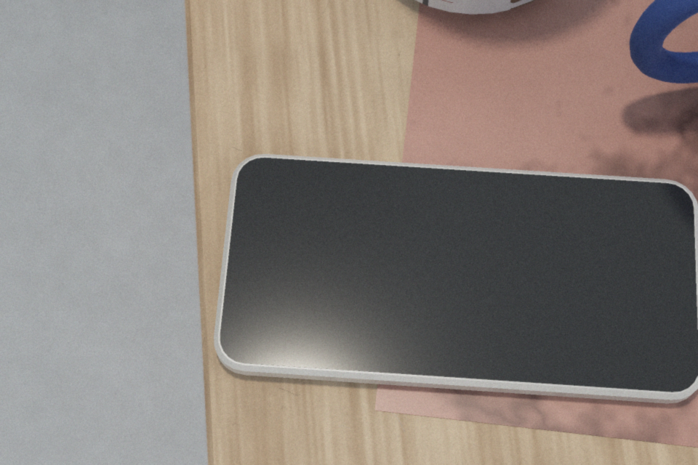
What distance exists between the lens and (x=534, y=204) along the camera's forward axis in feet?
1.287

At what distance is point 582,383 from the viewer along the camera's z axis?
0.372 m

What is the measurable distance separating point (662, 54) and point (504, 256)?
0.257 ft

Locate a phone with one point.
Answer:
[460, 278]

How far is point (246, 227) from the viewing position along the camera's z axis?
39.0 centimetres

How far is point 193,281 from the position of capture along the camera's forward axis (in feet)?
3.725

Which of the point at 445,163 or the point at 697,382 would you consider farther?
the point at 445,163

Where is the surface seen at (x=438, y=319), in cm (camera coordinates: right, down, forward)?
(2.7, 2.7, 37.9)

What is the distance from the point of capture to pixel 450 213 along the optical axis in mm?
391

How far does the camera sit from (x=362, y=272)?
384 millimetres

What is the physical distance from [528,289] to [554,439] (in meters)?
0.046

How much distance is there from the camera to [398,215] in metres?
0.391

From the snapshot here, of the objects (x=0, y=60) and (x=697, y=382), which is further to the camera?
(x=0, y=60)

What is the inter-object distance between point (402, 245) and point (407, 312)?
0.022 meters

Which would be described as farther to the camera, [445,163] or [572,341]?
[445,163]

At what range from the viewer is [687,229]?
0.389m

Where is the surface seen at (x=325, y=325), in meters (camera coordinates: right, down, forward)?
(-0.007, 0.029, 0.378)

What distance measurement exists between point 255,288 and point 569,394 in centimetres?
10.1
